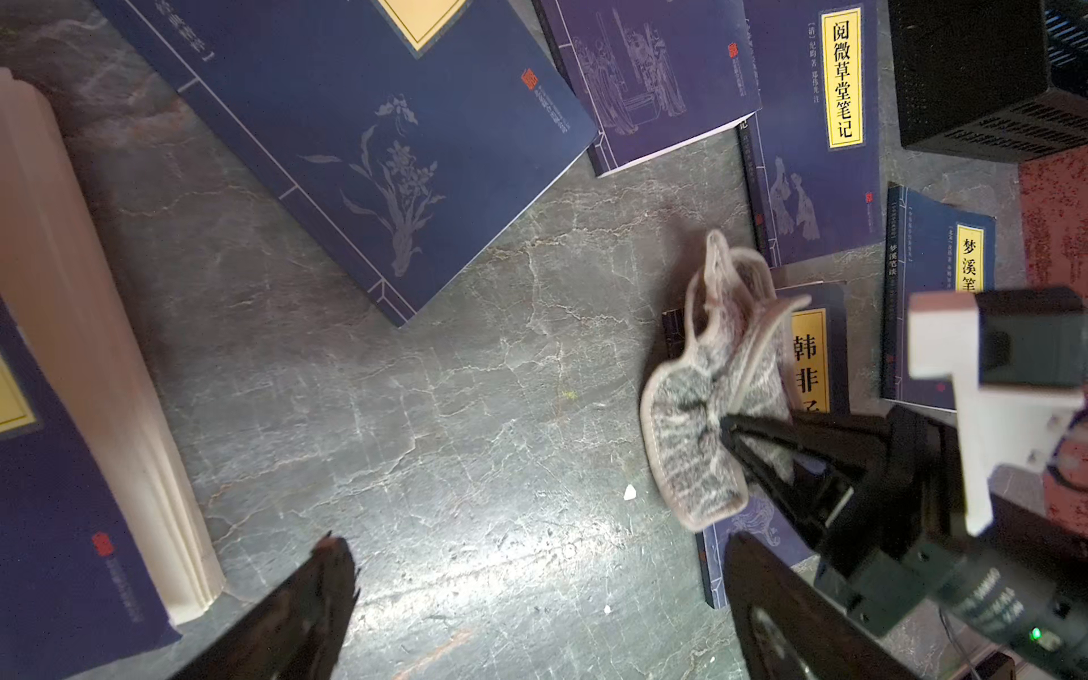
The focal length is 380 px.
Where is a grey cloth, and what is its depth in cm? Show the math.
Location: (731, 374)
Opposite edges: (673, 512), (770, 279)
Size in the image = √((770 − 673)² + (512 − 279)²) = 252 px
Physical size ≈ 14.5 cm
Depth = focal length × physical size / size in the image = 380 × 14.5 / 252 = 21.9 cm
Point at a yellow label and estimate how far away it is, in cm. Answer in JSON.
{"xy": [840, 24], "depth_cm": 29.3}
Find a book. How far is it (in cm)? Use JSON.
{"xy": [402, 114], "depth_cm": 17.5}
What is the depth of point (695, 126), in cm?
24.8
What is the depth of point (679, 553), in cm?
24.8
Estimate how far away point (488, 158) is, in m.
0.18
